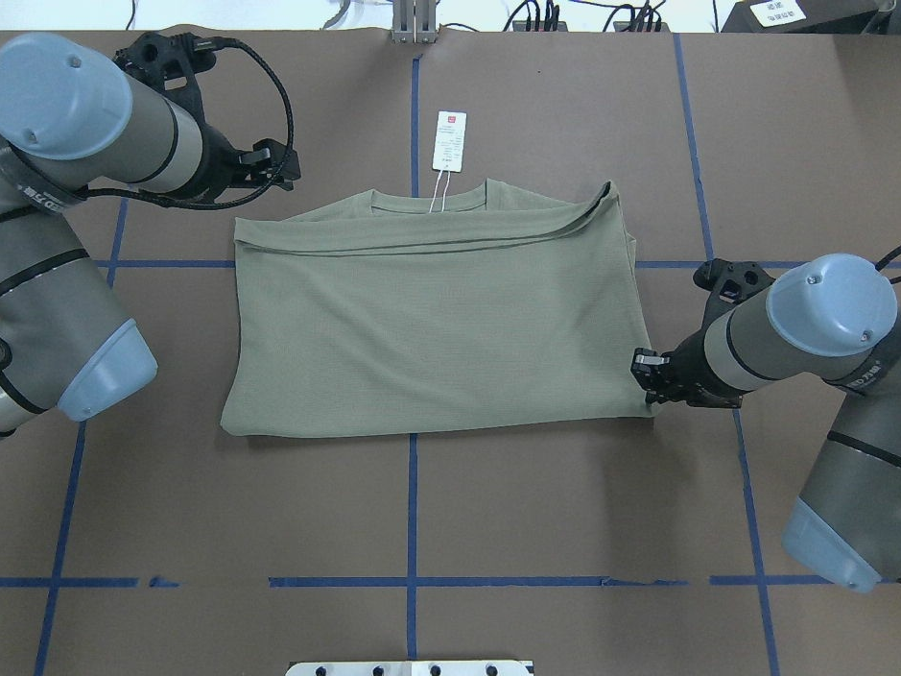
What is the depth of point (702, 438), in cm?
82.0
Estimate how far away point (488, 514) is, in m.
0.785
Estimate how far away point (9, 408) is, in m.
0.476
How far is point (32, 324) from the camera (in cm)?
46.8
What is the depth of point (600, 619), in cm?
74.6
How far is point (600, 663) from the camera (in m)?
0.731
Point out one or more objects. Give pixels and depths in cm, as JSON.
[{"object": "aluminium frame post", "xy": [414, 21], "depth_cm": 99.4}]
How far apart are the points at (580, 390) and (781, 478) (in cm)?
25.8
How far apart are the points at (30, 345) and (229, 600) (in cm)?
40.3
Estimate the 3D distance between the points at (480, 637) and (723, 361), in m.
0.394
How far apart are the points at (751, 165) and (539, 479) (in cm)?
55.5
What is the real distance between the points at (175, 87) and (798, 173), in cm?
83.7
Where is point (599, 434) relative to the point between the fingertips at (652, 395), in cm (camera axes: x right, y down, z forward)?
-6.1, 4.9, 1.2
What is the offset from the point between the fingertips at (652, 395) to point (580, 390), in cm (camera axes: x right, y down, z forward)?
-8.4, -0.5, 1.3
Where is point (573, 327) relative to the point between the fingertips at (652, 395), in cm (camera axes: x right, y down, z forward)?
-8.5, -8.2, 4.6
